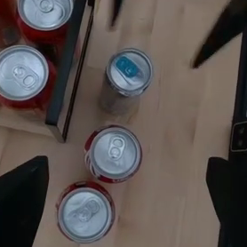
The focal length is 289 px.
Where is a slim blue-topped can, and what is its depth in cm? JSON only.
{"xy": [126, 79], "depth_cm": 31.6}
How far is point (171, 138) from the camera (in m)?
0.441
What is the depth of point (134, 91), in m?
0.317
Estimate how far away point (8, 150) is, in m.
0.421
